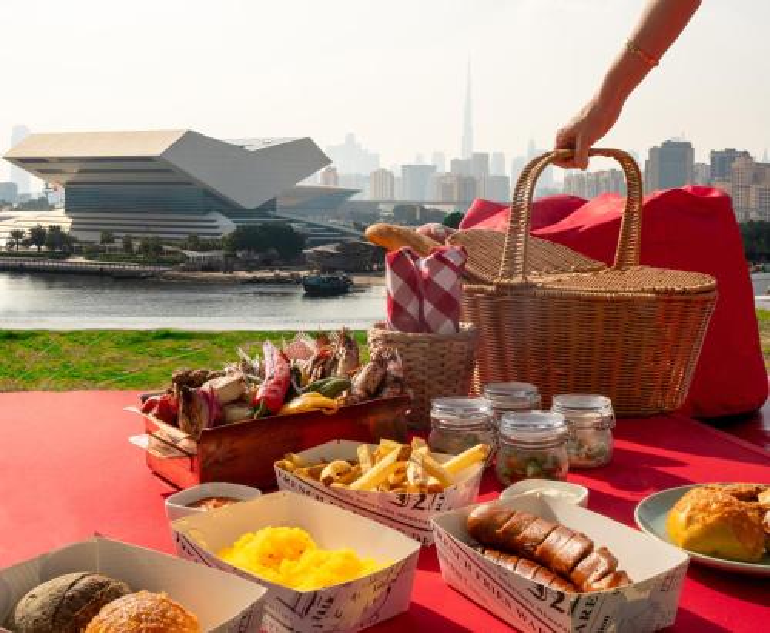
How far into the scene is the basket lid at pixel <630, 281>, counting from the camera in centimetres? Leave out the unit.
198
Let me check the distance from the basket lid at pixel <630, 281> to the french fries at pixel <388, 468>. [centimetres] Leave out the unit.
67
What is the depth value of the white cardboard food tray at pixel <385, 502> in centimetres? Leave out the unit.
136
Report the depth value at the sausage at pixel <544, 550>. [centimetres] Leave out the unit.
124
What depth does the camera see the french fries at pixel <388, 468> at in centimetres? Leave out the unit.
142
